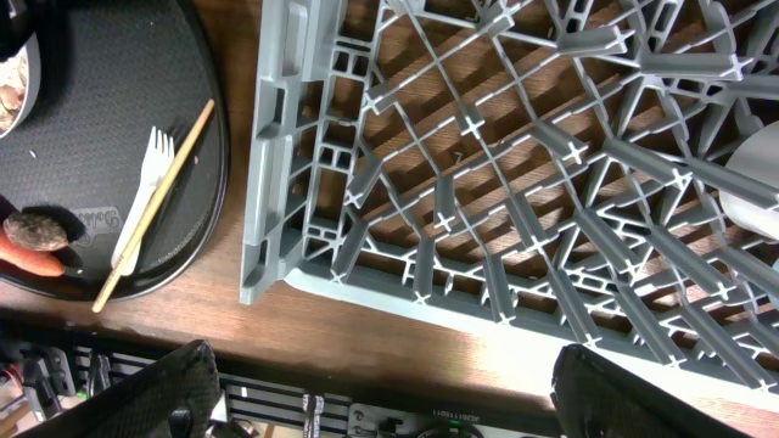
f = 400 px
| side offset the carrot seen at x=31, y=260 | 335 millimetres left |
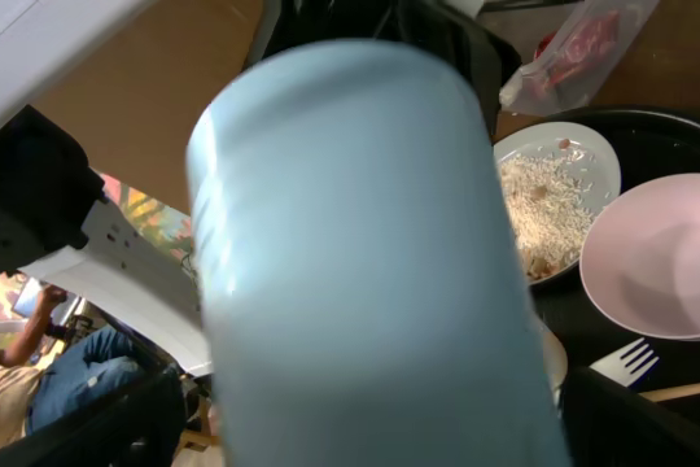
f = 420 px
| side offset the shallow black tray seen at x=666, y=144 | 255 millimetres right |
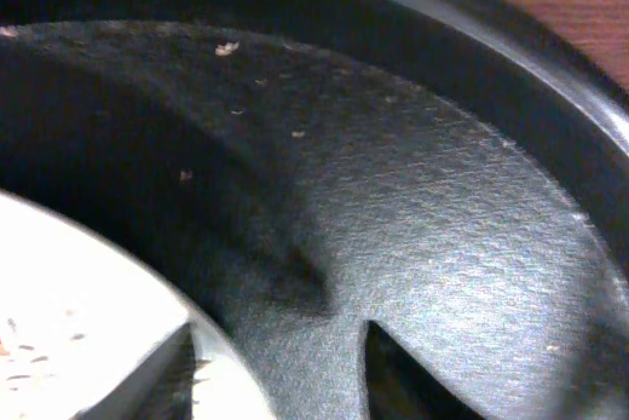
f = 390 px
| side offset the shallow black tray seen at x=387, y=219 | 28 millimetres right |
